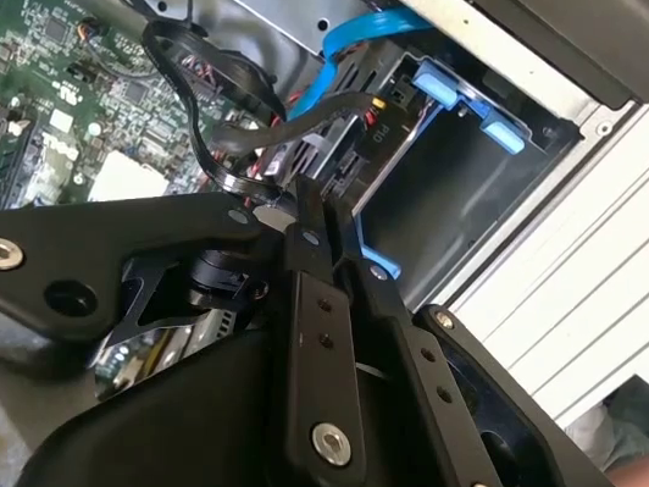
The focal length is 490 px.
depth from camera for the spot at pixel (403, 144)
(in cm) It's about 19.2 cm away.
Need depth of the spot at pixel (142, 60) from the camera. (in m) It's roughly 0.298 m from the lens.
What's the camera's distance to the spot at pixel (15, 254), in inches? Estimated at 2.8 in.
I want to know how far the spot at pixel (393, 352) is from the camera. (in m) I'd say 0.096 m.
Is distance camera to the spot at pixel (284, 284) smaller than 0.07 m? No.
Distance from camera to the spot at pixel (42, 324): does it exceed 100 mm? No.
